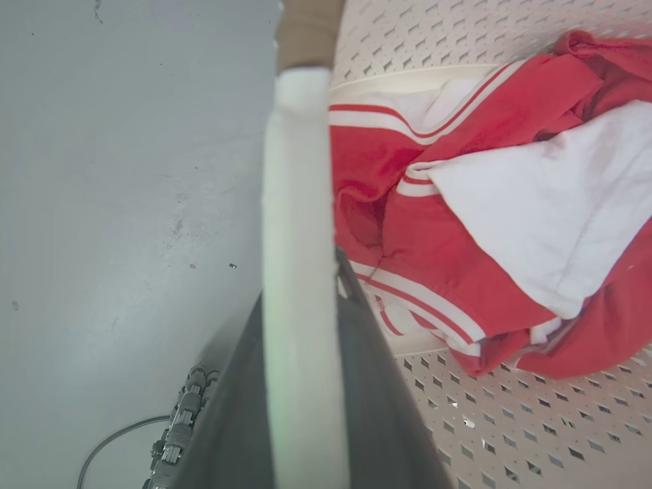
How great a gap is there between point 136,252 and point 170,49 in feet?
0.889

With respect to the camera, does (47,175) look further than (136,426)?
No

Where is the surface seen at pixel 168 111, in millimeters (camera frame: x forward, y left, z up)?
(422, 206, 174)

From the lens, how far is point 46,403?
47.8 cm

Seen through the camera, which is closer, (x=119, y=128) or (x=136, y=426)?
(x=119, y=128)

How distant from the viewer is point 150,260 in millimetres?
457

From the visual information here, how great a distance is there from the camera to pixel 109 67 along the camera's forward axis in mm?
400

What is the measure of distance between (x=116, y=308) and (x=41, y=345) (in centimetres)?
12.4

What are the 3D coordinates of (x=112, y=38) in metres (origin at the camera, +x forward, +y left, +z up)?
(0.393, 0.268, 0.259)

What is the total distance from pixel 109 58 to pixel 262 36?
19.5 centimetres

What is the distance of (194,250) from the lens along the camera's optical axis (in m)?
0.463

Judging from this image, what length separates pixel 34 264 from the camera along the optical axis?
43.6cm

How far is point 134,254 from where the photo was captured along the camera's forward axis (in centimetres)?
45.3

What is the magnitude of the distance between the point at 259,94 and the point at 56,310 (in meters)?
0.413

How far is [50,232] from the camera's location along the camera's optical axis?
43.1 cm

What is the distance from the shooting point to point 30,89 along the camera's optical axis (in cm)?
39.1
